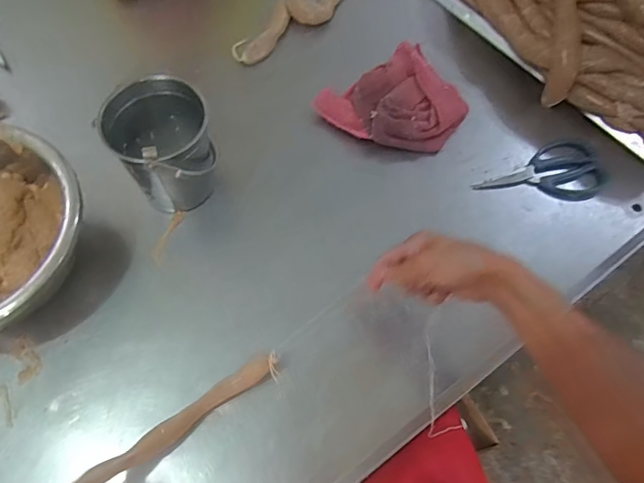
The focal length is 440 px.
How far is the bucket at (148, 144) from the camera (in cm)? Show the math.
Edges: (121, 88), (207, 199)
Real size ≈ 19.2 cm
Apparent size = √((207 - 121)² + (199 - 88)²) = 140 px
Distance from the camera = focal length · real size / apparent size = 440 · 19.2 / 140 = 60.3 cm
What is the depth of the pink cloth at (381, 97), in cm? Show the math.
Edges: (364, 73), (435, 153)
Real size ≈ 16.7 cm
Apparent size = √((435 - 364)² + (153 - 73)²) = 107 px
Distance from the camera = focal length · real size / apparent size = 440 · 16.7 / 107 = 68.7 cm
